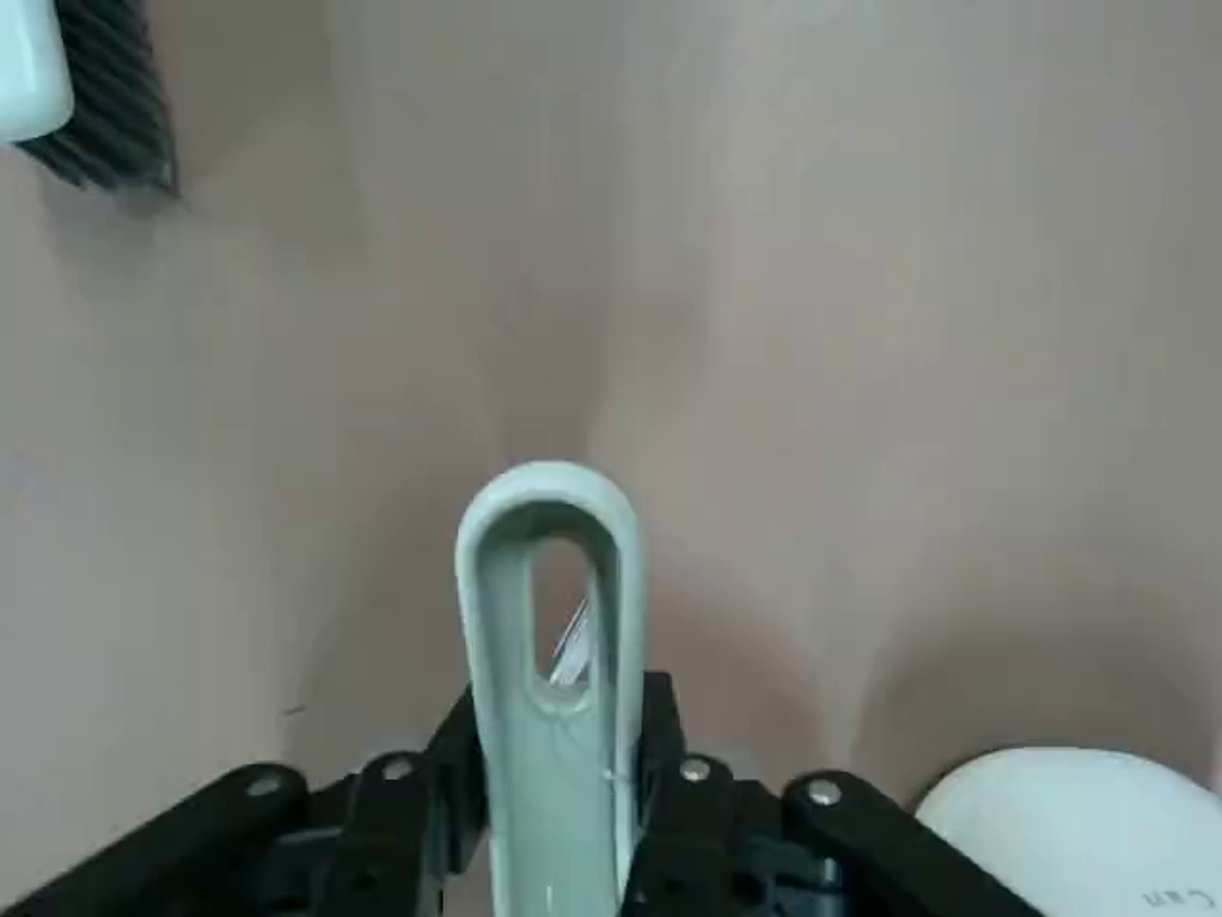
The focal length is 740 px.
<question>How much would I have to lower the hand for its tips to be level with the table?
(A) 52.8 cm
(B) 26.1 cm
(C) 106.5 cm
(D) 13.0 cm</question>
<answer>D</answer>
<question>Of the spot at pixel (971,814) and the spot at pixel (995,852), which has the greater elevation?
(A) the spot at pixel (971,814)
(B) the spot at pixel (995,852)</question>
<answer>B</answer>
